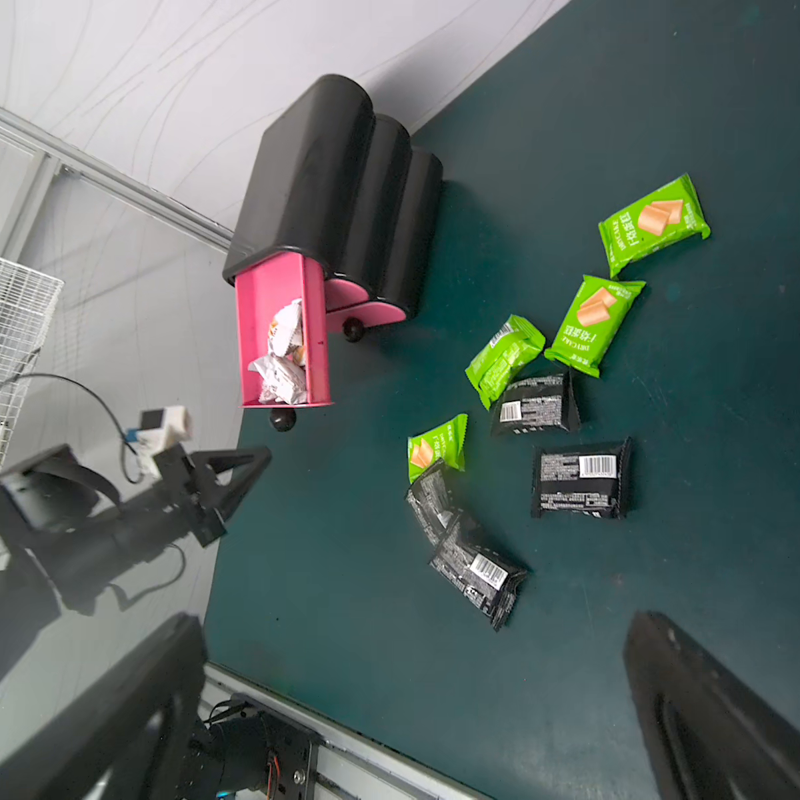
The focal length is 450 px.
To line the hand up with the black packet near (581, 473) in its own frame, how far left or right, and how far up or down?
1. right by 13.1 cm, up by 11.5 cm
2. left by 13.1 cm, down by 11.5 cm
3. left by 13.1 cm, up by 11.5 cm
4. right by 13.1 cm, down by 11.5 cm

4.

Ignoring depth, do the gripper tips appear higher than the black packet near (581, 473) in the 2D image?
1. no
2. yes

1.

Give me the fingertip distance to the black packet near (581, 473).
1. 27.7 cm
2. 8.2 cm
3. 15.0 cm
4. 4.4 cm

1.

